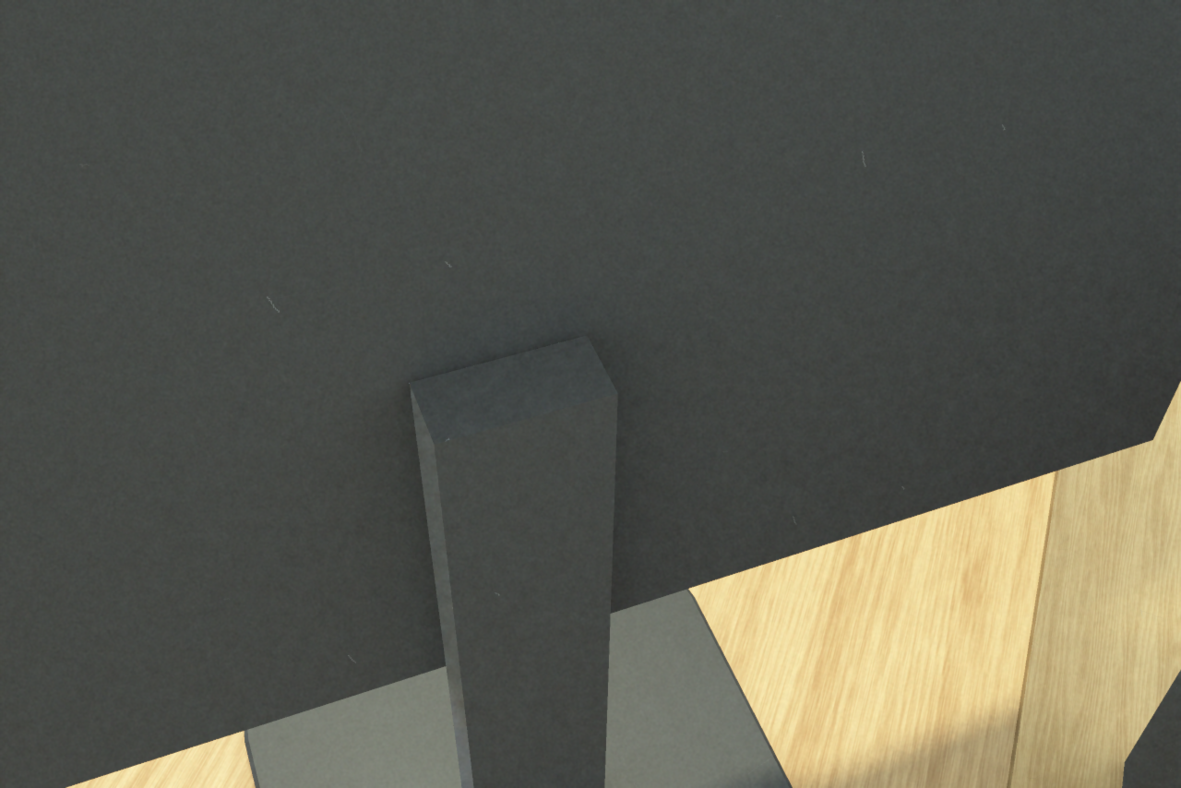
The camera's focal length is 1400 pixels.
Question: Quick one: depth of the point at [991, 495]? Roughly is fine. Answer in a sentence.
Answer: Relative to the camera, the point at [991, 495] sits at a depth of 0.74 m.

Question: The point at [262, 42] and the point at [962, 687]: how much farther off is the second one? Roughly is fine. Answer in a sentence.
Answer: The front-to-back separation from the point at [262, 42] back to the point at [962, 687] is 0.35 m.

Question: Work out which of the point at [572, 670] and the point at [718, 197] is closer to the camera. Answer in a sentence.
Answer: In the comparison between the point at [572, 670] and the point at [718, 197], the closer to the camera is the point at [718, 197].

Question: Compare the depth of the point at [677, 455] and the point at [250, 163]; which is closer to the camera? Answer in a sentence.
Answer: The point at [677, 455] and the point at [250, 163] differ in depth, and the closer of them is the point at [250, 163].

Question: Please give distance of the point at [991, 495] from the point at [250, 163]. Roughly is fine. Answer in a sentence.
Answer: Measured in 3D, the distance from the point at [991, 495] to the point at [250, 163] is 0.51 m.

Question: I need the actual distance from the point at [718, 197] to the point at [962, 687], not the on-screen one. Roughly is fine. Answer in a sentence.
Answer: As the crow flies, the point at [718, 197] to the point at [962, 687] is 0.35 m.

